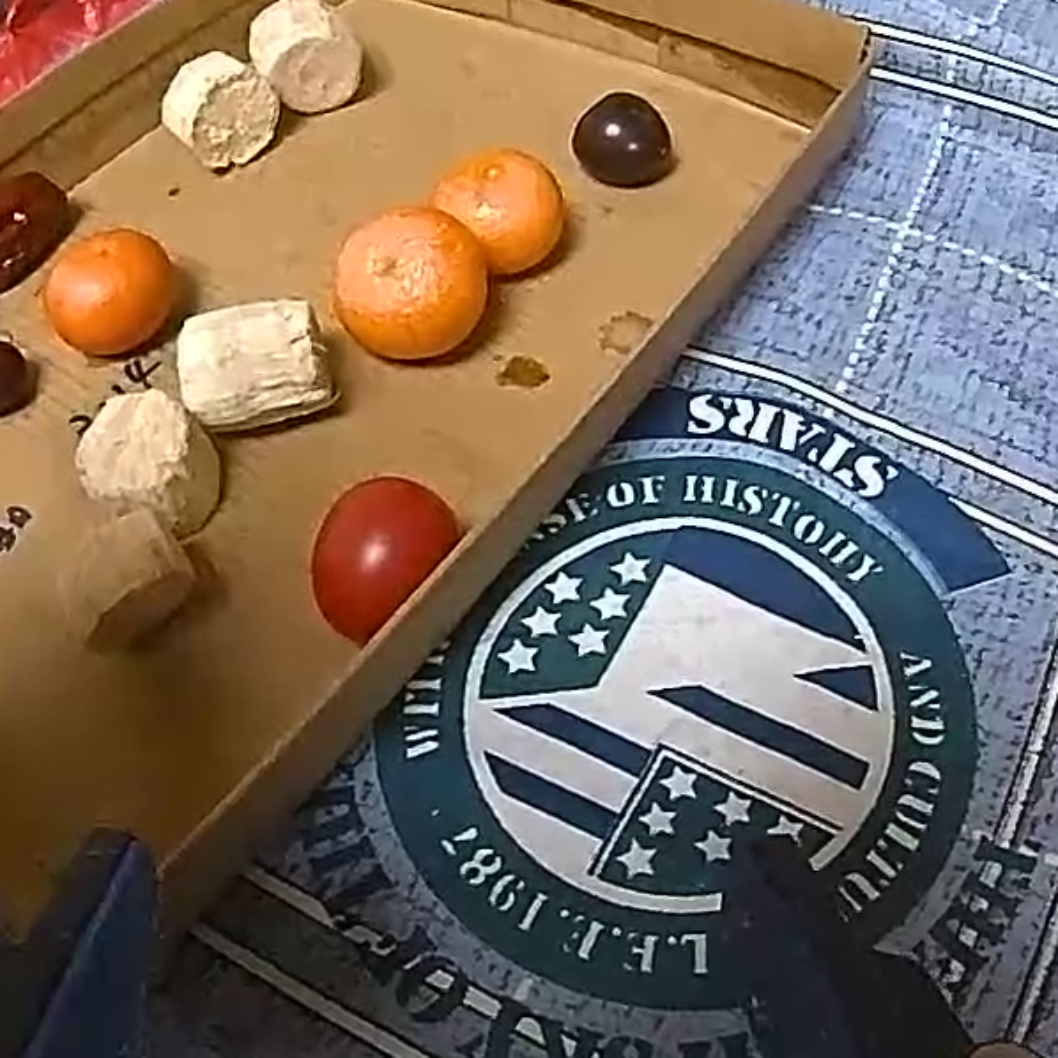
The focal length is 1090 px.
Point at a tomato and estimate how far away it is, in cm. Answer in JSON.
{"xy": [386, 529], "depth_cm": 19.9}
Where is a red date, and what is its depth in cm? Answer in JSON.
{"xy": [13, 218], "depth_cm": 28.0}
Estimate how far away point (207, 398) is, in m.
0.230
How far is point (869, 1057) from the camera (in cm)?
7.4
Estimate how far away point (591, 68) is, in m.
0.322
